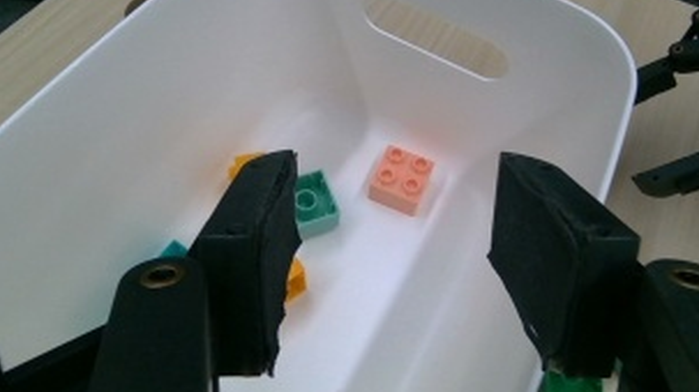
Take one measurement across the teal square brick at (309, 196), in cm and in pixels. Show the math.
True span ≈ 3.4 cm
Endpoints: (303, 177), (322, 231)
Span in the image = √((322 − 303)² + (231 − 177)²) = 57 px
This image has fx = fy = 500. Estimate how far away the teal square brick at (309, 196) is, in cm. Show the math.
Depth = focal length × true span ÷ span in the image = 500 × 3.4 ÷ 57 = 29.8 cm
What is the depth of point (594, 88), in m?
0.218
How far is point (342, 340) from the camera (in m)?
0.276
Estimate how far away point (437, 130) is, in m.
0.315
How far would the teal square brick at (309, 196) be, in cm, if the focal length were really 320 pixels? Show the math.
Depth = focal length × true span ÷ span in the image = 320 × 3.4 ÷ 57 = 19.1 cm
